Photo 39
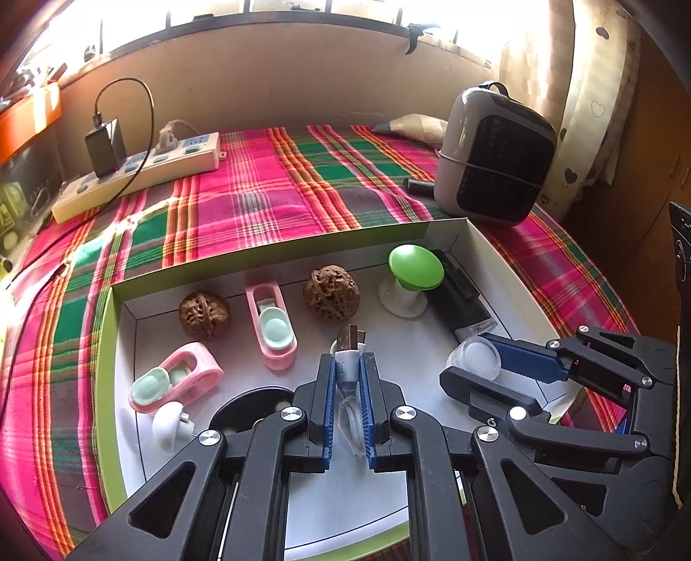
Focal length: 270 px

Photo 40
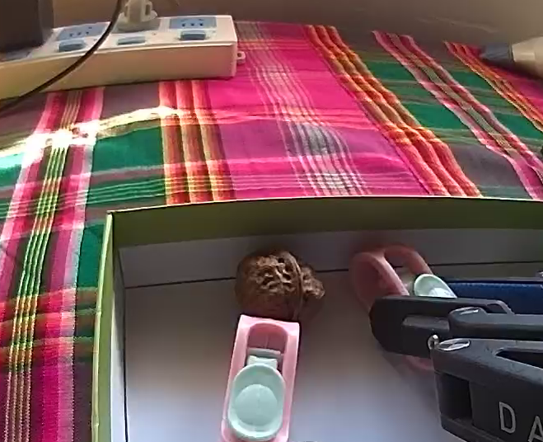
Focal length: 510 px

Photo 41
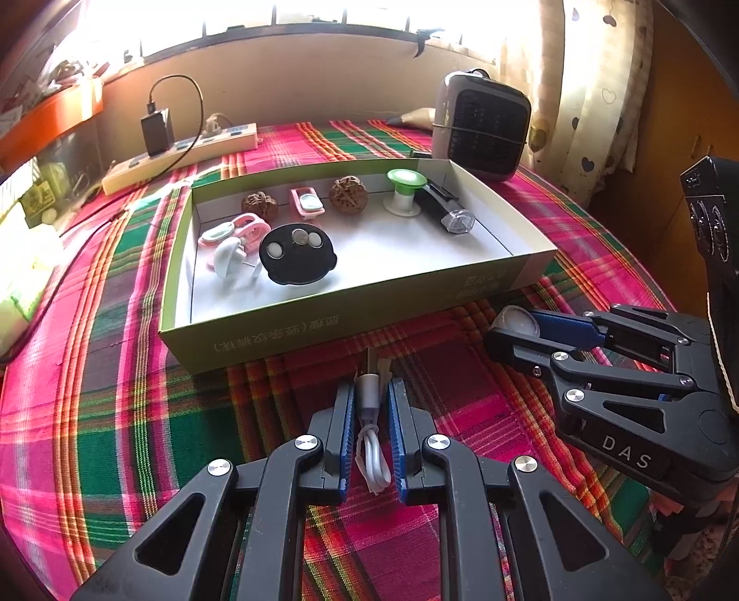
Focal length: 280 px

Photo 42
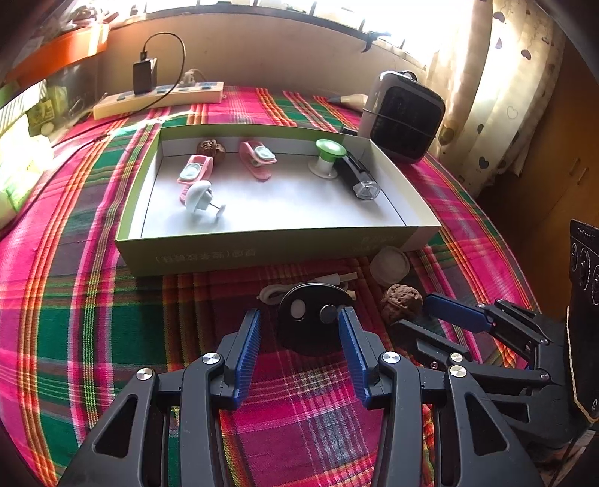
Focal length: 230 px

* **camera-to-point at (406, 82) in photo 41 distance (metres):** 0.466
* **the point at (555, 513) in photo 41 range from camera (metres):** 0.047
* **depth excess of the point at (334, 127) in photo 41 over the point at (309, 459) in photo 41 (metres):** 0.345
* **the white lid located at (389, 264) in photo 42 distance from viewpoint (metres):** 0.159
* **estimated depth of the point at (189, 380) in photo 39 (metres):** 0.097
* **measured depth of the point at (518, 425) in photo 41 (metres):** 0.123
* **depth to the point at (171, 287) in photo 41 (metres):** 0.116
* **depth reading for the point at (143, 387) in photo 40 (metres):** 0.146
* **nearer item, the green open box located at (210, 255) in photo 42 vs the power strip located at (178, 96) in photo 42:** green open box
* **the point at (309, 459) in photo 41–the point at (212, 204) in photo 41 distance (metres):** 0.206
